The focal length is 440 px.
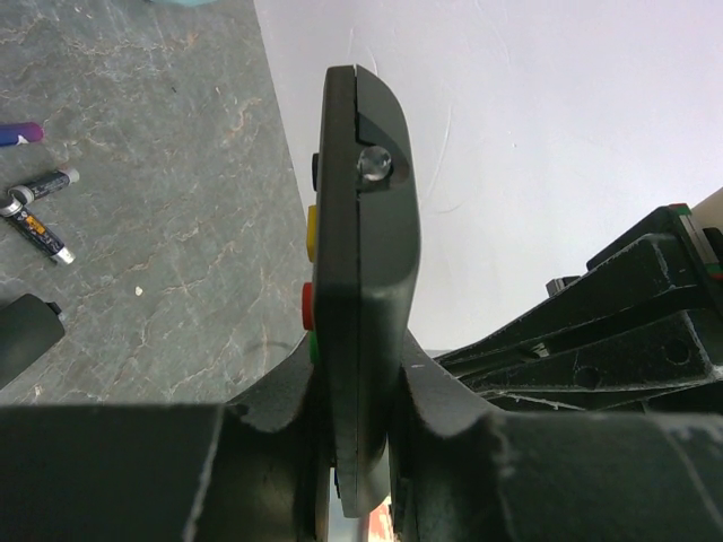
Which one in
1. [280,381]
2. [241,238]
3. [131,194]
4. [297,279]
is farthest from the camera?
[297,279]

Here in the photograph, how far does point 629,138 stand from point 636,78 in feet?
0.299

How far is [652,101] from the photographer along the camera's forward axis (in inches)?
27.58

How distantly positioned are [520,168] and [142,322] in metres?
0.639

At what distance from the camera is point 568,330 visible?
0.172 metres

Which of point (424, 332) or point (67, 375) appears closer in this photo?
point (67, 375)

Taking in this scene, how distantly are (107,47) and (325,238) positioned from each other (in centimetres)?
34.7

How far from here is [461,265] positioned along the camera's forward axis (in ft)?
2.600

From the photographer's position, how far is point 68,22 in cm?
28.5

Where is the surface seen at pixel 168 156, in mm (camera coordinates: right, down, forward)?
(-169, -98, 372)

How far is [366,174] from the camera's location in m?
0.076

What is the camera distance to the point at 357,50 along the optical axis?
72.3cm

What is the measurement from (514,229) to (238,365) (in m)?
0.536

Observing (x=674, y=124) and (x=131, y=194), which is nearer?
(x=131, y=194)

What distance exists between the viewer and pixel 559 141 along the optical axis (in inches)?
28.72

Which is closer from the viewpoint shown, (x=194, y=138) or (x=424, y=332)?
(x=194, y=138)

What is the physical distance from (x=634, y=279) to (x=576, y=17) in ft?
2.312

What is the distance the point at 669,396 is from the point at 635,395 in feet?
0.046

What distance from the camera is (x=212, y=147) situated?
1.504 feet

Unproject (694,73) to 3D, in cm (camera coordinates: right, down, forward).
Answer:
(50.9, -31.0, 68.6)

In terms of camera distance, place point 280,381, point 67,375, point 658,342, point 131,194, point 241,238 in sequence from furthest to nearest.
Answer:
1. point 241,238
2. point 131,194
3. point 67,375
4. point 658,342
5. point 280,381

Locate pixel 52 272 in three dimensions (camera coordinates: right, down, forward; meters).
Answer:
(-0.172, 0.000, 0.239)

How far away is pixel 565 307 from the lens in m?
0.173
